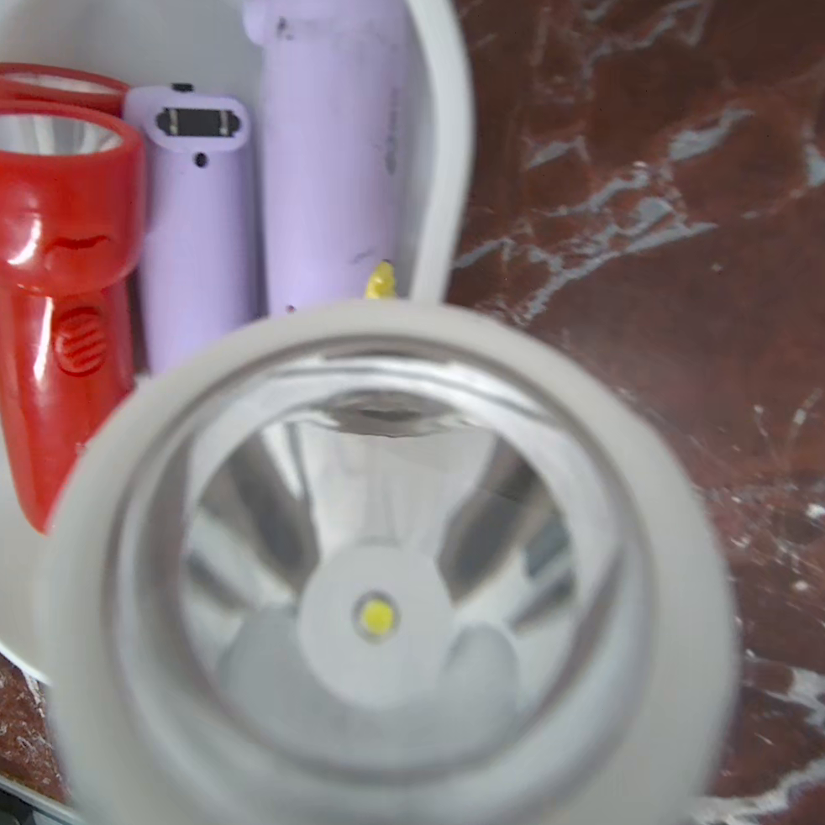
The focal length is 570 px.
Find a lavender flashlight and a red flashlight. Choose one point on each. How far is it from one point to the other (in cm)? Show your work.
Lavender flashlight: at (328, 19), depth ≈ 12.9 cm
Red flashlight: at (37, 166), depth ≈ 12.1 cm
Gap across the image ≈ 7.0 cm
Depth gap = 12.9 − 12.1 = 0.8 cm
Distance = √(gap across the image² + depth gap²) = √(7.0² + 0.8²) = 7.0 cm
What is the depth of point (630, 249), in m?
0.158
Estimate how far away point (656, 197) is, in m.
0.151
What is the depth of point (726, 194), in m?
0.146
